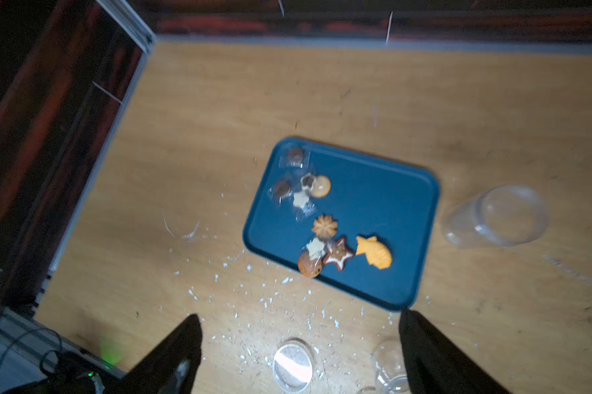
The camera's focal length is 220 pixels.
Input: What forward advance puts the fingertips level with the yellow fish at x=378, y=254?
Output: 216 millimetres
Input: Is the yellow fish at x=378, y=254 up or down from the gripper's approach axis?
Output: Down
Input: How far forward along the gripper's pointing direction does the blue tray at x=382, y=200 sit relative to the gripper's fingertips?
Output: 283 millimetres
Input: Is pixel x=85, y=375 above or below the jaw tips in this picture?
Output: Below
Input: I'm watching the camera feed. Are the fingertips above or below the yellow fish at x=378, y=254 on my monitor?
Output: Below
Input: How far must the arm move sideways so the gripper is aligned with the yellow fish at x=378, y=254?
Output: Right by 122 millimetres
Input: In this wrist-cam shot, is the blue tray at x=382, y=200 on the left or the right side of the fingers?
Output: Right
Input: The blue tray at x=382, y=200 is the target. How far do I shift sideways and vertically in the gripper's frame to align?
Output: Right by 141 millimetres / down by 88 millimetres
